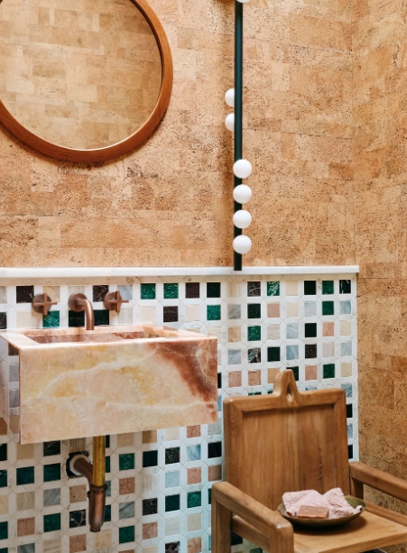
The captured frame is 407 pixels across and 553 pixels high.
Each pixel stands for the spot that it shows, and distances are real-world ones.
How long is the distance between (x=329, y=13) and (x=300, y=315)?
105 cm

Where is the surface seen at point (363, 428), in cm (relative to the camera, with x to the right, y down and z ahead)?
(55, 52, 230)

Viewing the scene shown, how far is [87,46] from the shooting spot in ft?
6.26

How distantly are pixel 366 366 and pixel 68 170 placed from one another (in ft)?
3.89

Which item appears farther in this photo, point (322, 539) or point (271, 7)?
point (271, 7)

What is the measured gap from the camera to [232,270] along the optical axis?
2.10 m

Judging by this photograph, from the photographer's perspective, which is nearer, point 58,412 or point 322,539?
point 58,412

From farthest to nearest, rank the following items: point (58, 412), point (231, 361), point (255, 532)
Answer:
point (231, 361) > point (255, 532) > point (58, 412)

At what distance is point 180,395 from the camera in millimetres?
1596

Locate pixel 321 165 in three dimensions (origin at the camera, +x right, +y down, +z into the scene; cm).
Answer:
(40, -38, 226)

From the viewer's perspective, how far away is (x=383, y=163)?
7.14 ft

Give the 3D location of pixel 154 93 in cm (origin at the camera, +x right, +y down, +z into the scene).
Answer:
(-15, -55, 200)

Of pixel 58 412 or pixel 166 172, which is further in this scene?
pixel 166 172

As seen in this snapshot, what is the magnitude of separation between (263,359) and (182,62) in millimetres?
976

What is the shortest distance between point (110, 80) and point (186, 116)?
0.86 ft

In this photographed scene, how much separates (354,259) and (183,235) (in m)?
0.65

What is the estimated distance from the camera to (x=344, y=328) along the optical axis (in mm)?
2294

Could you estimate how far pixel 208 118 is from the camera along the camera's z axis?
2.10m

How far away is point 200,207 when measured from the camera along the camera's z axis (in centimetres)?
208

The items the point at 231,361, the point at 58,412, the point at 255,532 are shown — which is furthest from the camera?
the point at 231,361

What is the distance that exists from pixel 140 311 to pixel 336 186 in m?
0.82

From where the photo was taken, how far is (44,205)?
1891 millimetres

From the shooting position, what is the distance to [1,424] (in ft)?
6.03
